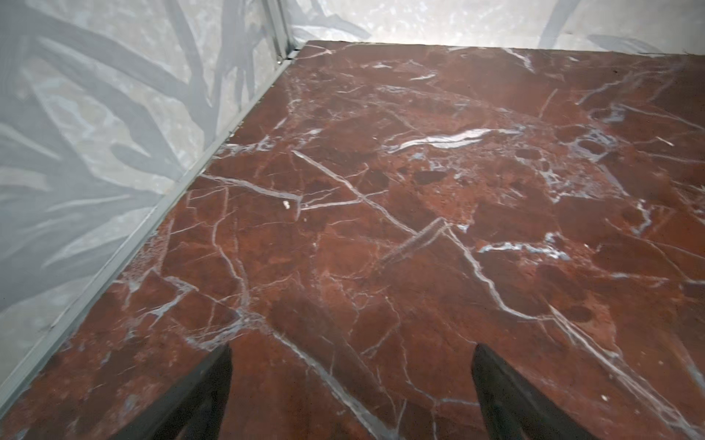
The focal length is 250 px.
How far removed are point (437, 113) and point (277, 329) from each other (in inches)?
9.34

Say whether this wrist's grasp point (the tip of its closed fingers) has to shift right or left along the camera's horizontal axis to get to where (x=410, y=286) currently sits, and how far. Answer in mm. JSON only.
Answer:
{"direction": "right", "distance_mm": 39}

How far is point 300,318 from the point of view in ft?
0.50

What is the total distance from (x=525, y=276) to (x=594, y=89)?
0.24m

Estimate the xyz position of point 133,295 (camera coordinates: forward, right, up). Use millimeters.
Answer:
(171, -151, -49)

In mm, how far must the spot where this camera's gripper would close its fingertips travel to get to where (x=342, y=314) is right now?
59

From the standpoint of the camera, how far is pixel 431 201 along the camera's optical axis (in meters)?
0.19

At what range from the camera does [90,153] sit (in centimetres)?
21.9

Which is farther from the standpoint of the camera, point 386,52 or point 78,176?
point 386,52

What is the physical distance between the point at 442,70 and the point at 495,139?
0.13 m

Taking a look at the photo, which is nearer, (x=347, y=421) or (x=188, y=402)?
(x=188, y=402)

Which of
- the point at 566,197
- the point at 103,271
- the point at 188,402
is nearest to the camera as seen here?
the point at 188,402

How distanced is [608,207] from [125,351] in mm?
336

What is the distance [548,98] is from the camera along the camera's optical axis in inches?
9.99

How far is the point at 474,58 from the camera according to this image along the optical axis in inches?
12.16

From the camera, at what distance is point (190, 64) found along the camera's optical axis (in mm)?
290

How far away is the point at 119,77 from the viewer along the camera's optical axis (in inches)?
9.03

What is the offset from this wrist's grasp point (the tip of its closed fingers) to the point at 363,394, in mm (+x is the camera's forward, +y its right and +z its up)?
(35, 7, -35)

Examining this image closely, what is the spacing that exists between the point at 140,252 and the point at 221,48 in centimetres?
27.3

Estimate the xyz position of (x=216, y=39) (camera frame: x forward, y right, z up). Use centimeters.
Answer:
(31.6, -17.3, 21.5)

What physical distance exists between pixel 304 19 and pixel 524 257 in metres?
0.44

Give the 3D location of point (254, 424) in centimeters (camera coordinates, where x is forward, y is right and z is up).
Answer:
(12.6, -4.9, -9.8)

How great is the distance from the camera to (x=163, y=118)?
0.27 metres

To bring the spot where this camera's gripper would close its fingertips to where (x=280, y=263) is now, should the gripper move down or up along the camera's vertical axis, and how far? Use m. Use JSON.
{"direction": "up", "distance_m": 0.022}

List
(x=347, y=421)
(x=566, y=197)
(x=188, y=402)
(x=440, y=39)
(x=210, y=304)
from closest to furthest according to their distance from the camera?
(x=188, y=402) → (x=347, y=421) → (x=210, y=304) → (x=566, y=197) → (x=440, y=39)

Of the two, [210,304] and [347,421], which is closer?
[347,421]

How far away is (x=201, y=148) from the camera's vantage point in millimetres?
324
